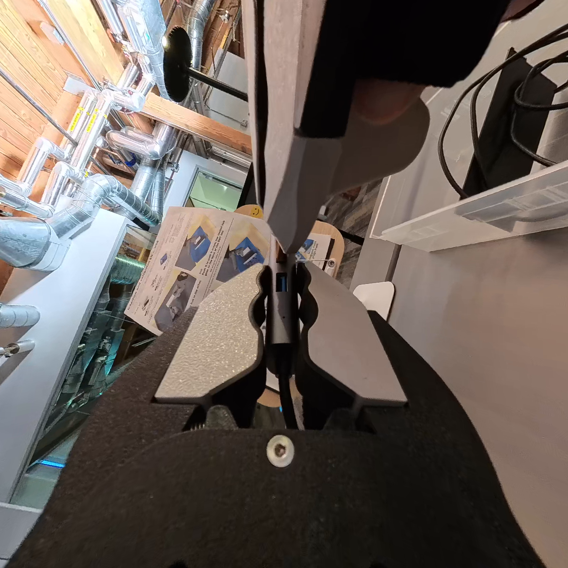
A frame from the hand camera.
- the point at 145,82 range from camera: 2.4 meters
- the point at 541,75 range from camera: 0.3 meters
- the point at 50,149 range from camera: 2.2 meters
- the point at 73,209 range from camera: 2.3 meters
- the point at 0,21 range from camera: 1.9 meters
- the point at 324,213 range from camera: 4.5 meters
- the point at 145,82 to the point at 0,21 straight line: 1.0 meters
